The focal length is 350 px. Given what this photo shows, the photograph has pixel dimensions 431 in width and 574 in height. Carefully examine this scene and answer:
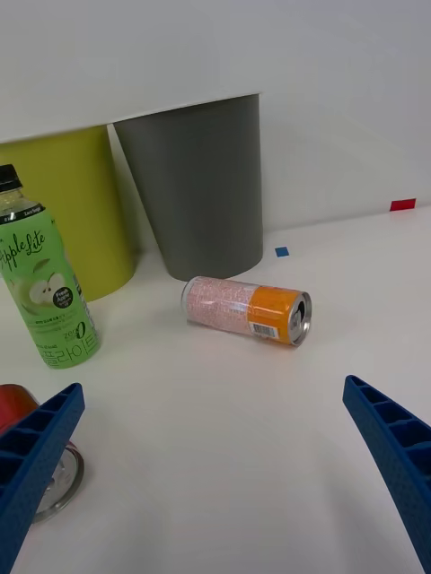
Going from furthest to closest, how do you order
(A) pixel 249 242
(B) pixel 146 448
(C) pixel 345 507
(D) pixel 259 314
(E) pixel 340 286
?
(A) pixel 249 242
(E) pixel 340 286
(D) pixel 259 314
(B) pixel 146 448
(C) pixel 345 507

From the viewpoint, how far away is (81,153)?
0.438 metres

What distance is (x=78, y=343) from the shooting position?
14.71 inches

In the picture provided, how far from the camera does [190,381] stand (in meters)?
0.327

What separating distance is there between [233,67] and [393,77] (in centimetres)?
24.7

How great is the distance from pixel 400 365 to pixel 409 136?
451mm

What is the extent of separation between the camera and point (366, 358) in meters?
0.314

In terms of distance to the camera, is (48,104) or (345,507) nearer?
(345,507)

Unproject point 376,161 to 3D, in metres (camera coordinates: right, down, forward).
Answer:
(0.276, -0.215, 0.595)

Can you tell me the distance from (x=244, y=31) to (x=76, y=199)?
0.335m

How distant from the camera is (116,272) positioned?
531 millimetres

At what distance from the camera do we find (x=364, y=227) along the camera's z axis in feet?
1.952

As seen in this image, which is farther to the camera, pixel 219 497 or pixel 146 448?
pixel 146 448

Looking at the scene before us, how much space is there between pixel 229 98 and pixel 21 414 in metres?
0.374

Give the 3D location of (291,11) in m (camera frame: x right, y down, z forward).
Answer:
(0.107, -0.385, 0.485)

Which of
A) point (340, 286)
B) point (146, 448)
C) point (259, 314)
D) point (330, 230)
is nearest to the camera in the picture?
point (146, 448)

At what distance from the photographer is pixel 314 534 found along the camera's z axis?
196mm

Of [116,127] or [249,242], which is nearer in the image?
[116,127]

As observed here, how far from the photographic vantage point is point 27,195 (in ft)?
1.383

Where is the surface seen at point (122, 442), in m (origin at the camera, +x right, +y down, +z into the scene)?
(-0.072, 0.122, 0.277)

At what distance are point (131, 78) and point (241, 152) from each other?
222mm

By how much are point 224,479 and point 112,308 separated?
1.016ft

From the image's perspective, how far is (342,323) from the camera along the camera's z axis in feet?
1.203
